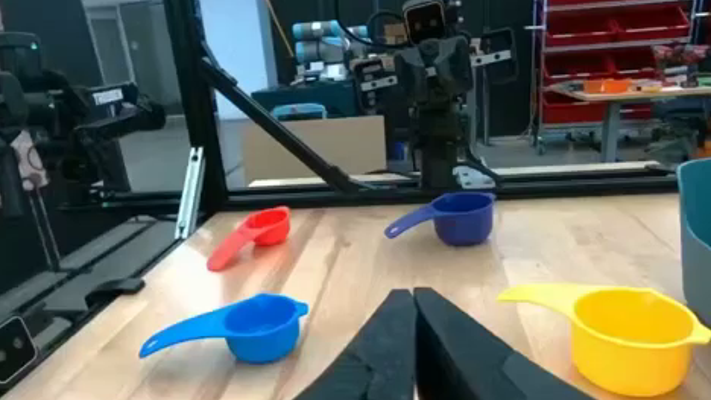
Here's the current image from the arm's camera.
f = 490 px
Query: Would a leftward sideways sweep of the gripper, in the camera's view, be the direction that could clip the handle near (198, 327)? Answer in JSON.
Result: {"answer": "yes"}
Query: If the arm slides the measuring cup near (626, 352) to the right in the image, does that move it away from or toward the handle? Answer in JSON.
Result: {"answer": "away from"}
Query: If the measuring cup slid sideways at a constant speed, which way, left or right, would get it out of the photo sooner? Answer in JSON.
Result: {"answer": "right"}
